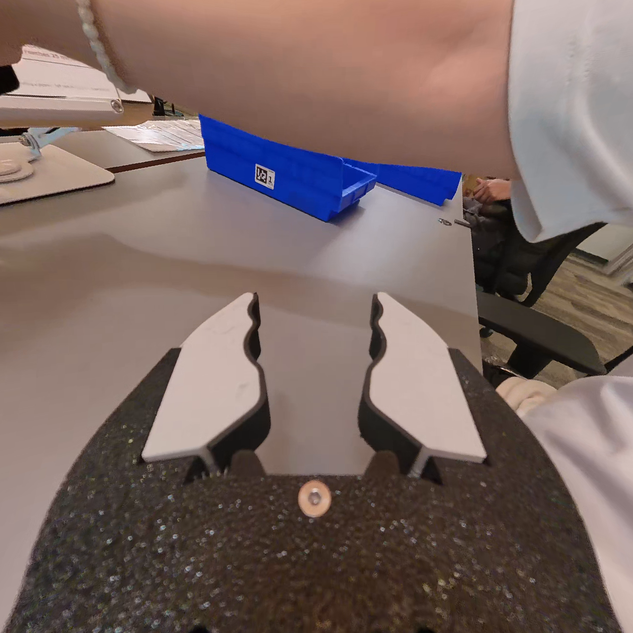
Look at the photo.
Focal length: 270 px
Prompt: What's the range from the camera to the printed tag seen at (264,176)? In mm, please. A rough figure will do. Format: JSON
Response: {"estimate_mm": 463}

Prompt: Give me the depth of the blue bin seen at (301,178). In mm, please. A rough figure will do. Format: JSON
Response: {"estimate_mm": 431}

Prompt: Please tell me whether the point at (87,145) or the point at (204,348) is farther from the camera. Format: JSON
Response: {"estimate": "point at (87,145)"}

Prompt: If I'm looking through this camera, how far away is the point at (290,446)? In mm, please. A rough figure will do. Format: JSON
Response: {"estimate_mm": 188}

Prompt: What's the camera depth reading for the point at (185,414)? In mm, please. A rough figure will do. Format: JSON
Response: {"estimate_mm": 68}

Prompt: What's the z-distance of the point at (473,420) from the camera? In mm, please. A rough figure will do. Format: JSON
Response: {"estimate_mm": 67}

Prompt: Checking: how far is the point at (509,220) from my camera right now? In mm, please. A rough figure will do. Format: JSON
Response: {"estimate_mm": 1000}

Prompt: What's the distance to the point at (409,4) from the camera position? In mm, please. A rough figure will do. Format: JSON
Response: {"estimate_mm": 141}

